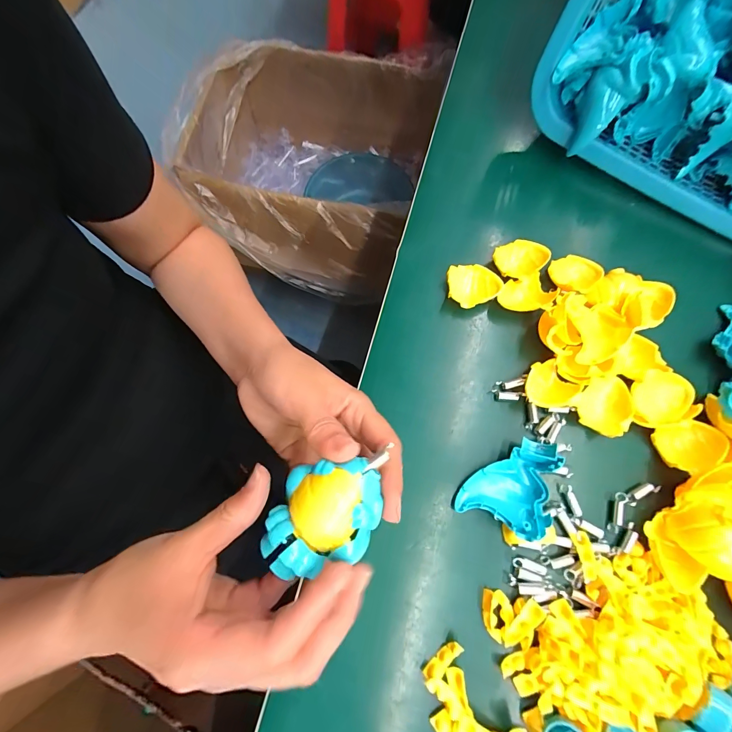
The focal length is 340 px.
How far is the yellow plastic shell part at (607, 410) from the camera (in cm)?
26.2
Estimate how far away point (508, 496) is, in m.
0.226
